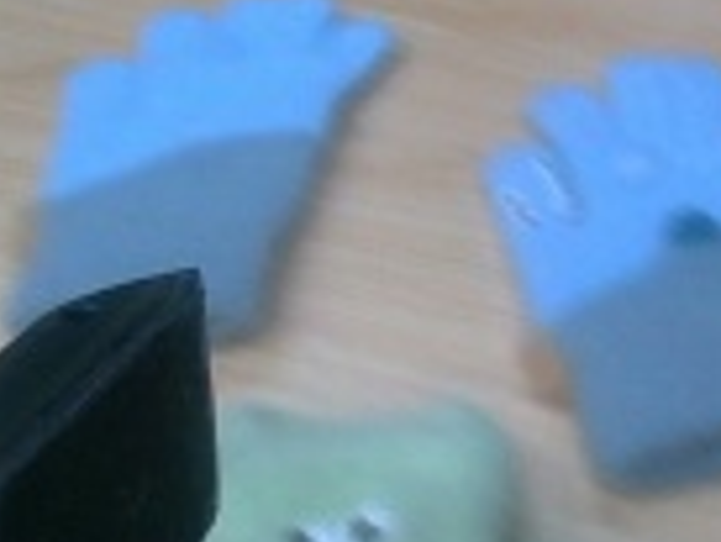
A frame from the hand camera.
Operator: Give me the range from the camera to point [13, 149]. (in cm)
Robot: 33
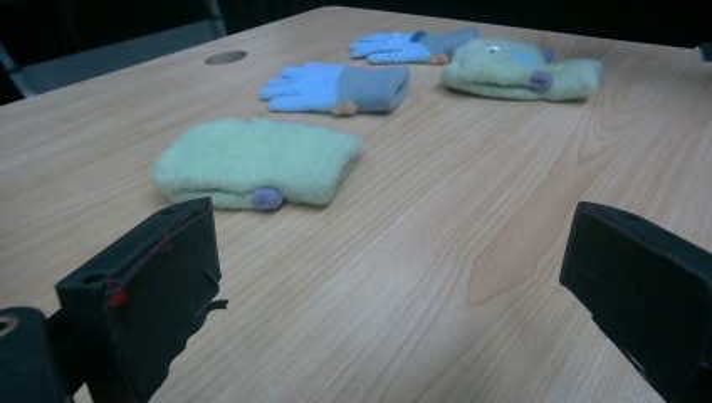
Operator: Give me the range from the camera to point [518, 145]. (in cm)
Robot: 23
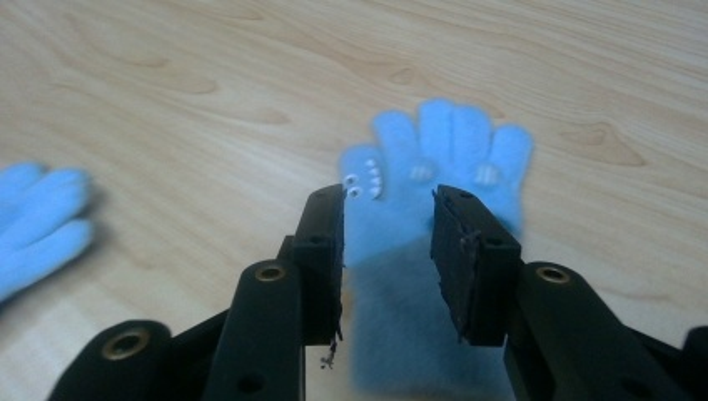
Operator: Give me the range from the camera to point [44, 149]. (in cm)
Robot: 19
